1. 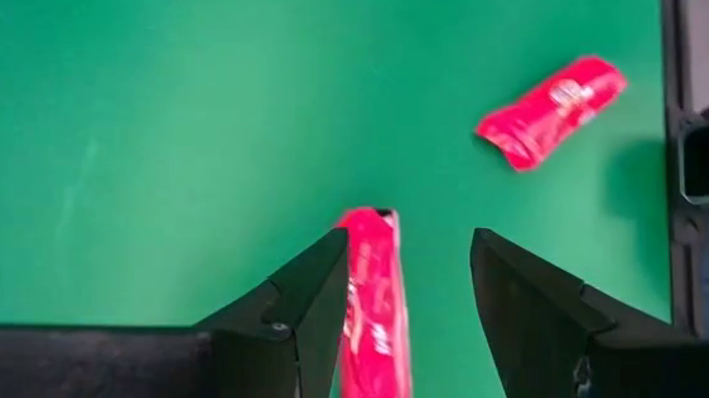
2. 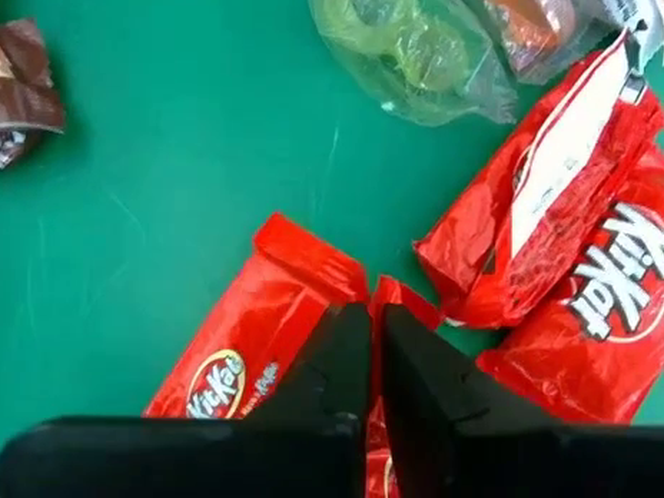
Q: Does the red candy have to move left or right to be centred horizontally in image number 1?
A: Left.
